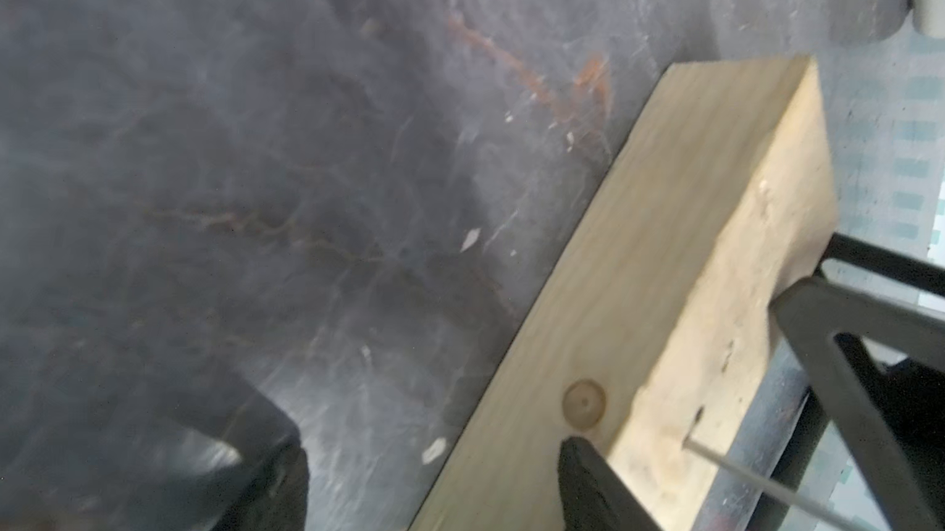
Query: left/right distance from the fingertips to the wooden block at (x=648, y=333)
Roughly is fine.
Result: 5 cm to the right
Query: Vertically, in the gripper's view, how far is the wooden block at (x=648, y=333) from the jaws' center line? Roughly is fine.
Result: 2 cm up
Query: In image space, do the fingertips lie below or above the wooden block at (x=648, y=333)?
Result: below
